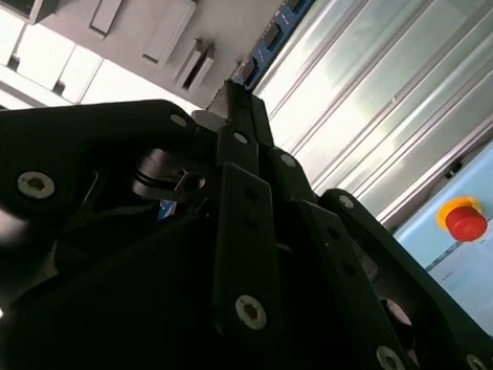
**Question:** What width must the gripper clear to close on the red button at (466, 222) in inches?
**Answer:** ~1.2 inches

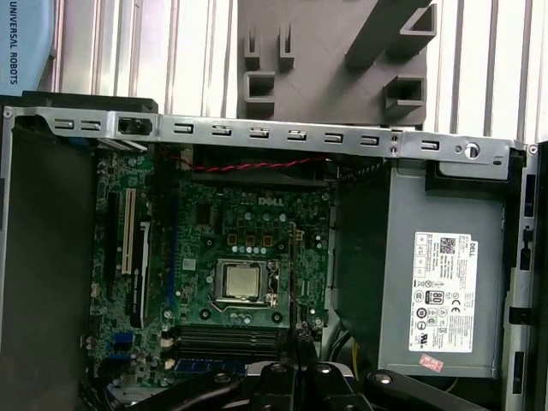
**Question:** What width must the gripper clear to close on the white label at (443, 290) in inches?
**Answer:** ~1.6 inches

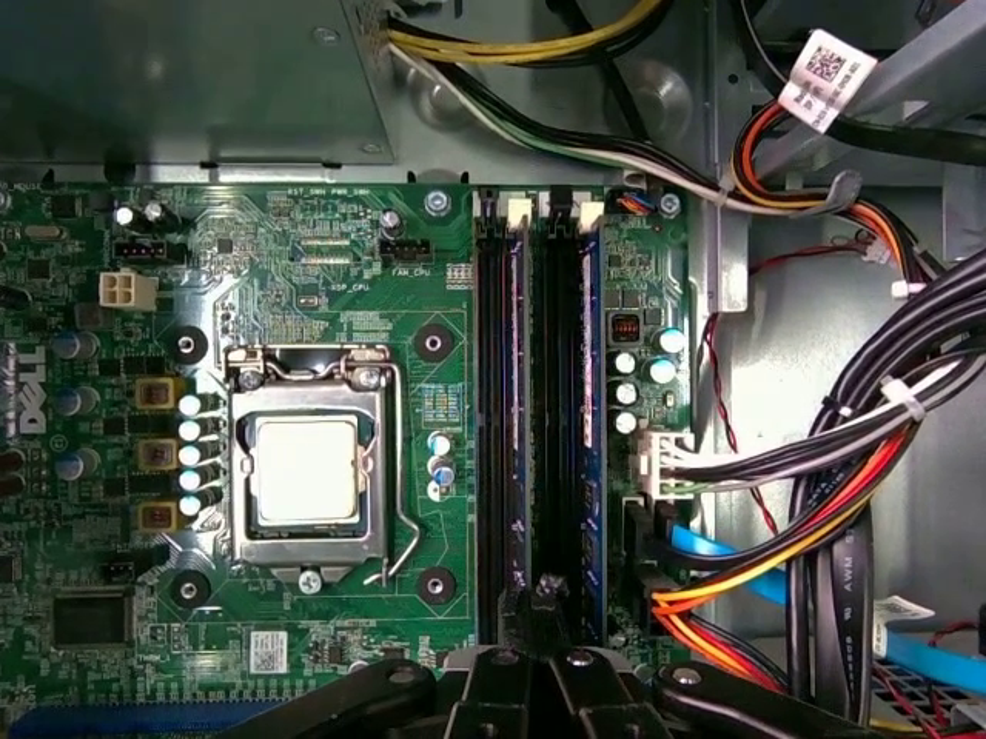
**Question:** What width must the gripper clear to close on the bare processor socket at (307, 470) in inches?
**Answer:** ~1.8 inches

